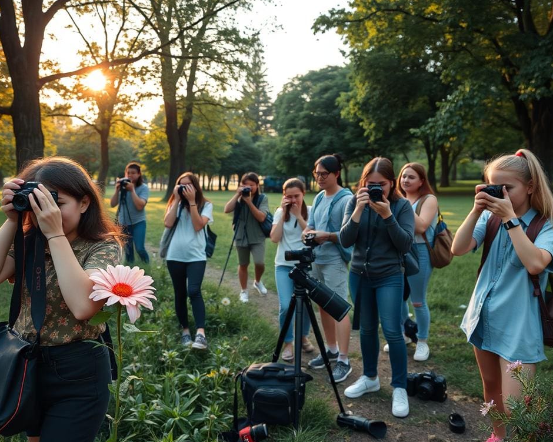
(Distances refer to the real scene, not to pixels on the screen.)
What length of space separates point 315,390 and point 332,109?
37.9 meters

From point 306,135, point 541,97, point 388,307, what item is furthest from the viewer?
point 306,135

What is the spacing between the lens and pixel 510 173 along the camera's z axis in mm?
2415

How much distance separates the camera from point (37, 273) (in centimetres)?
164

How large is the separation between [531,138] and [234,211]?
11659mm

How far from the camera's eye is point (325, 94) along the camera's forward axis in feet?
129

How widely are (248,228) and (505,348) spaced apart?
4.58m

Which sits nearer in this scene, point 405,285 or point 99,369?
point 99,369

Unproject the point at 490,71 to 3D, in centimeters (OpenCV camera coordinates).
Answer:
(600, -420, 1174)

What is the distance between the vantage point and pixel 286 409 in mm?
2875

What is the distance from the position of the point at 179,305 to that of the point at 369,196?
248 cm

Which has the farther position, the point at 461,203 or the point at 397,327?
the point at 461,203

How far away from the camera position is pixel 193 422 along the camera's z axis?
2.99 m

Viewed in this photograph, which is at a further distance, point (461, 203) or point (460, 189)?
point (460, 189)

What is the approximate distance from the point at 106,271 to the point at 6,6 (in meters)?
8.23

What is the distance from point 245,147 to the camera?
198ft

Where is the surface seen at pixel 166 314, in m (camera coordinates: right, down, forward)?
(-1.25, 1.06, 4.76)

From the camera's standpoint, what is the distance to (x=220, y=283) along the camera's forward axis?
7.04 meters

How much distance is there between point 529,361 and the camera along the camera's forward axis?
2.32 metres

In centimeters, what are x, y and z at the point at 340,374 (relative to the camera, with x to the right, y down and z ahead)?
(62, 148, 404)

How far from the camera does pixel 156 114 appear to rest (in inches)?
1328

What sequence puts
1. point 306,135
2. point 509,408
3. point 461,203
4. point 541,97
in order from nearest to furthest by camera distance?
point 509,408 < point 541,97 < point 461,203 < point 306,135

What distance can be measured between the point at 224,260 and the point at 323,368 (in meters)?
5.90
